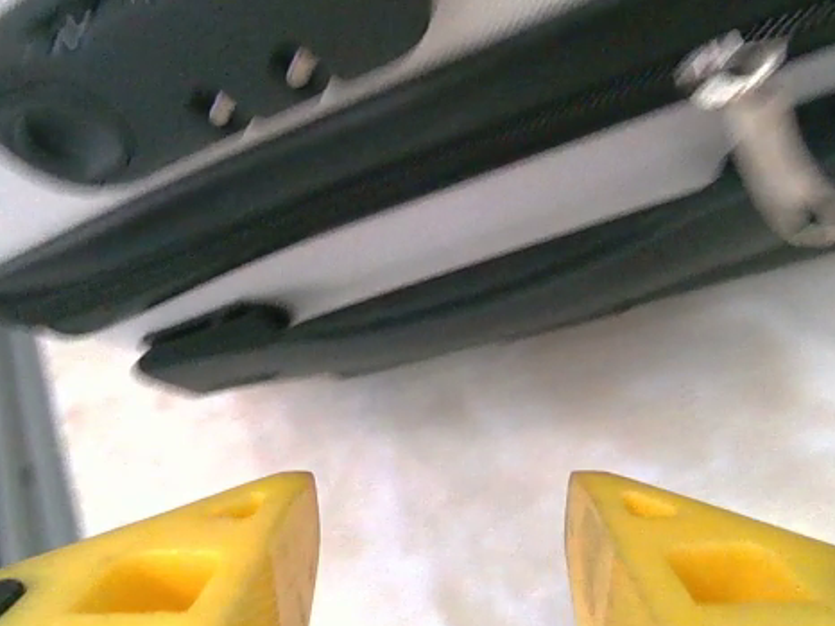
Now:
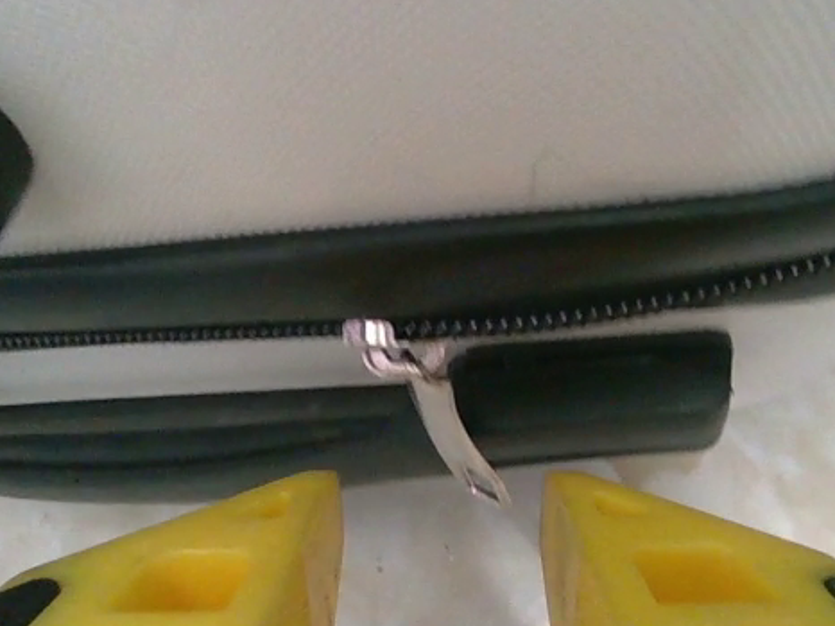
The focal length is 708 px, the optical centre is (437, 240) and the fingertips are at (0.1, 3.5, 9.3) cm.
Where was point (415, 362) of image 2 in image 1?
[748, 77]
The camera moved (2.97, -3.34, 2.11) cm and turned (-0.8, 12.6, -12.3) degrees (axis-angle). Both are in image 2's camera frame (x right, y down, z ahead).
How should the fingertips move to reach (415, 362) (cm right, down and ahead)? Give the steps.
Same point in image 1: (748, 77)
Lens distortion: small
Without the rotation = (748, 77) rotated by (0.8, -12.6, 12.3) degrees = (604, 128)
Disparity in y = 128 - 362 = -234 px
Pixels from centre = 128 - 240 = -112 px
Depth = (focal length * move down - pixels from centre * move ahead) / disparity = (708 * (-3.34) - (-112) * 2.11) / (-234) = (-2364.72 - (-236.32)) / (-234) = -2128.4 / (-234) = 9.1 cm
Right of the camera = (x - centre x) * depth / focal length = (415 - 437) * 9.1 / 708 = -0.3 cm
Down from the camera = (y - centre y) * depth / focal length = (362 - 240) * 9.1 / 708 = 1.6 cm
From the fingertips = (right, down, depth) - fingertips = (-0.3, 1.6, 9.1) - (0.1, 3.5, 9.3) = (-0.4, -1.9, -0.2) cm
Would the fingertips close on that exact spot? no
